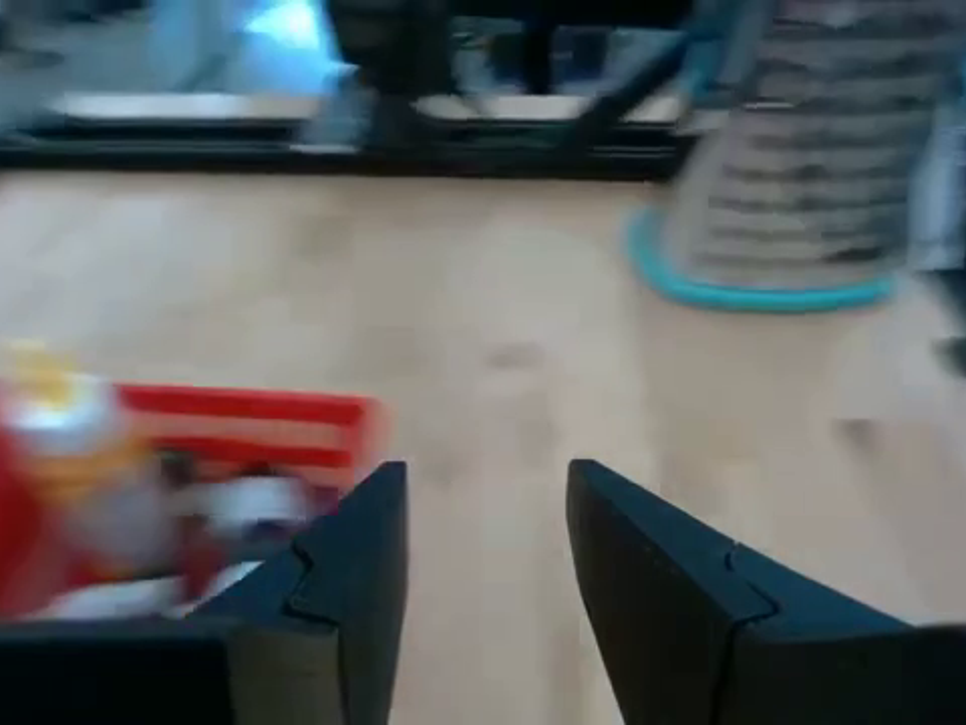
How far does the arm still need to advance before the fingertips are even with the yellow-capped bottle? Answer in inches. Roughly is fine. Number only.
Answer: 4
What lateral correction lines the TCP up with the yellow-capped bottle? Answer in inches. Roughly is fine.
Answer: left: 5
